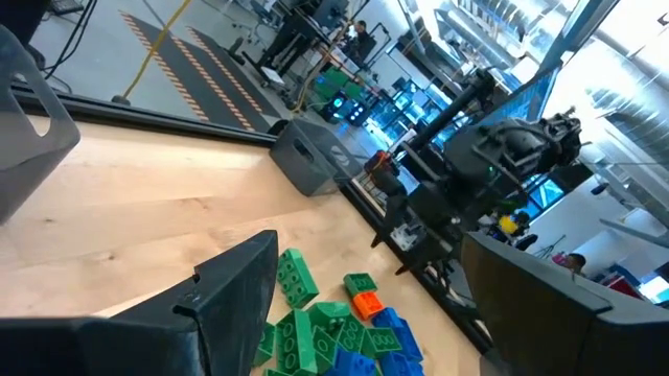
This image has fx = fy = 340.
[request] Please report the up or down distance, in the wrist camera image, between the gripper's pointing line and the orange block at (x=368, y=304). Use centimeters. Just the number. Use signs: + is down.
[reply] 25.7
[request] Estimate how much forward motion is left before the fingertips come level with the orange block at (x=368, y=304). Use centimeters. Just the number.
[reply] 29.7
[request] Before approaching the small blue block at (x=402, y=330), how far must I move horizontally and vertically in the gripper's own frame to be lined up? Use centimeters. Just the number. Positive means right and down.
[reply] (8.3, 29.9)
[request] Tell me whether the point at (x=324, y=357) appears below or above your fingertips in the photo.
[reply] below
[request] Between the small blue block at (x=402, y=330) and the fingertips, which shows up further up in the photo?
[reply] the fingertips
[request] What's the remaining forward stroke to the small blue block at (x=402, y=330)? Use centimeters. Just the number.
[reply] 29.3
